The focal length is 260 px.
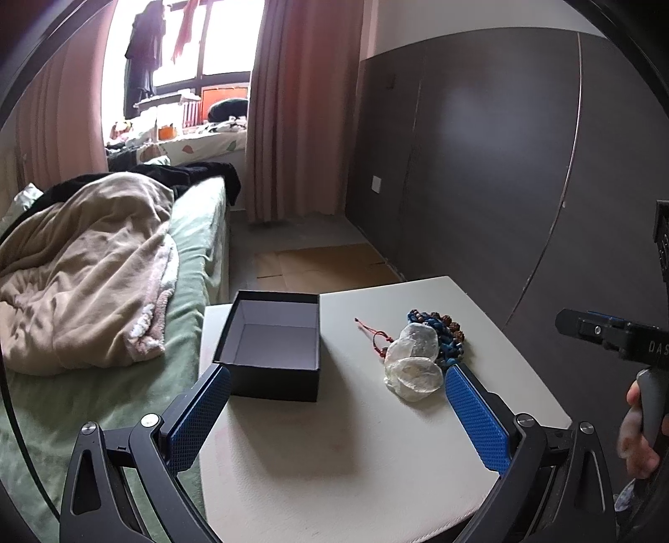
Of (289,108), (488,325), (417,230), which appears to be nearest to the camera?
(488,325)

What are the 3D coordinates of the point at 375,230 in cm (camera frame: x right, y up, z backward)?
(22.6, 34.9, -146.2)

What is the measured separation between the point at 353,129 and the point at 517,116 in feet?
3.794

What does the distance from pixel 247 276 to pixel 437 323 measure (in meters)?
1.049

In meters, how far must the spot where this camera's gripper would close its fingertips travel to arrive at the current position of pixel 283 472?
0.154

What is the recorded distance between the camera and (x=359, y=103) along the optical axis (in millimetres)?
1309

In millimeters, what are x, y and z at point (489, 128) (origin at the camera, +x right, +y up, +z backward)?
(494, 526, -599)

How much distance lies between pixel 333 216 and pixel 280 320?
164.0 centimetres

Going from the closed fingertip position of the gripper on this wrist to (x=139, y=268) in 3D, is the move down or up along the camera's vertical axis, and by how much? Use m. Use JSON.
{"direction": "up", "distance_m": 0.074}

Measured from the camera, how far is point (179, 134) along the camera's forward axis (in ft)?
5.278

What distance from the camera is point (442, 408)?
0.845 ft

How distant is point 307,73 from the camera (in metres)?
1.101

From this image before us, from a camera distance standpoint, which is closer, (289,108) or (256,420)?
(256,420)

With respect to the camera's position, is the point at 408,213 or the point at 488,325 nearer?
the point at 488,325

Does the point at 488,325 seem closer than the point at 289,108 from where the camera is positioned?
Yes

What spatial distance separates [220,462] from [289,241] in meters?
1.409

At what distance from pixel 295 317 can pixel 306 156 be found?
1429 millimetres

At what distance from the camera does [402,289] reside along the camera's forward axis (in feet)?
1.432

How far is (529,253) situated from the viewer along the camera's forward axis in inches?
22.88

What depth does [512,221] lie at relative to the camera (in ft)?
2.024

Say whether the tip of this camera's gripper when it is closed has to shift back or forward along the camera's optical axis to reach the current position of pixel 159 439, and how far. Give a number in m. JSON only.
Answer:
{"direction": "back", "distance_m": 0.076}

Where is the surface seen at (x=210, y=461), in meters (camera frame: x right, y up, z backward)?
(-0.121, -0.163, -0.184)

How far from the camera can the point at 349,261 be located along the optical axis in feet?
4.480

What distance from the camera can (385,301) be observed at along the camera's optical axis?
16.08 inches

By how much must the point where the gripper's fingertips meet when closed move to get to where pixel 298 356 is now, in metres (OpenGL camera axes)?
(-0.046, -0.045, -0.174)

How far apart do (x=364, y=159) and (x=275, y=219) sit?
694 mm

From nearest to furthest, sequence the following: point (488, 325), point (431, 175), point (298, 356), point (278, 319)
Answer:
point (298, 356)
point (278, 319)
point (488, 325)
point (431, 175)
